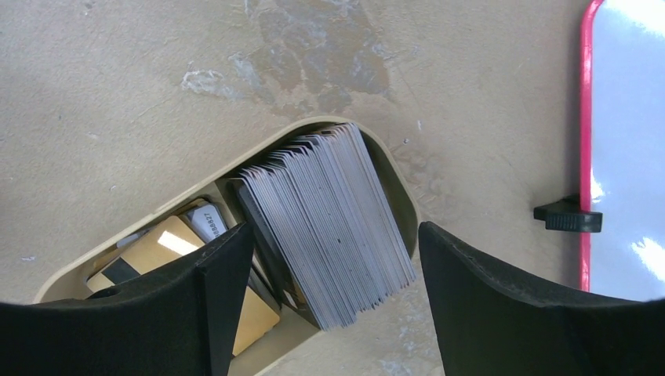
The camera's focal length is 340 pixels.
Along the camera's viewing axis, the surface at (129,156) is 0.182 meters out.
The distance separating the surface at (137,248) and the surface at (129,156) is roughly 0.050 meters.
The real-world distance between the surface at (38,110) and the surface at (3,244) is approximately 0.074 meters.
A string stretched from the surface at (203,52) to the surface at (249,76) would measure 0.026 meters.
